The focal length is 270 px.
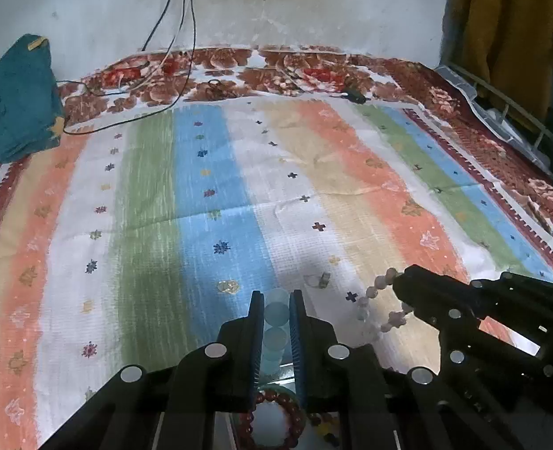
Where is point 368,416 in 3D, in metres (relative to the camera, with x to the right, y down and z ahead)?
(0.022, 0.045, 0.051)

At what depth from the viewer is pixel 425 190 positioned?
50.0 cm

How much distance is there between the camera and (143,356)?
23.9 centimetres

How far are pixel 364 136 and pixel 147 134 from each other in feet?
1.637

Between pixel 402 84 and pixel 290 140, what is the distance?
0.670m

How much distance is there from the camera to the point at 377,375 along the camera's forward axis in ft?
0.215

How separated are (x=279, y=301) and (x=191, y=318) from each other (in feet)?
0.659

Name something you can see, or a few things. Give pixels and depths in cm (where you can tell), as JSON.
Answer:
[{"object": "beads", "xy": [378, 295], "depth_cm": 32.3}, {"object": "small ring", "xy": [322, 281]}, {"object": "striped cloth", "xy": [227, 206], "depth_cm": 40.4}, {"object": "pale blue bead bracelet", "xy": [275, 318]}, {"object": "dark red bead bracelet", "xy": [275, 421]}, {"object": "teal garment", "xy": [10, 109]}]

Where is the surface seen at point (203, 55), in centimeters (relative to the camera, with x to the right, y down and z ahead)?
(-24.6, -57.3, 76.9)

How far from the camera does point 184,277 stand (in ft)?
1.043

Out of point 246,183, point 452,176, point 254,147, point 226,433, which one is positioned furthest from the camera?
point 452,176

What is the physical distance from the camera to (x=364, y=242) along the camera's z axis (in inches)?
14.99

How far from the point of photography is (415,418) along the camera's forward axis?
0.164 feet

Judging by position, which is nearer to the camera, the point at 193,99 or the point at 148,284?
the point at 148,284

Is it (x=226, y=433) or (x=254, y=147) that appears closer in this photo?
(x=226, y=433)

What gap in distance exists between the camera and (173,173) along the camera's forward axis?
0.447m

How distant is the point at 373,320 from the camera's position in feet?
0.979

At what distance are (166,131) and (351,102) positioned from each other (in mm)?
531
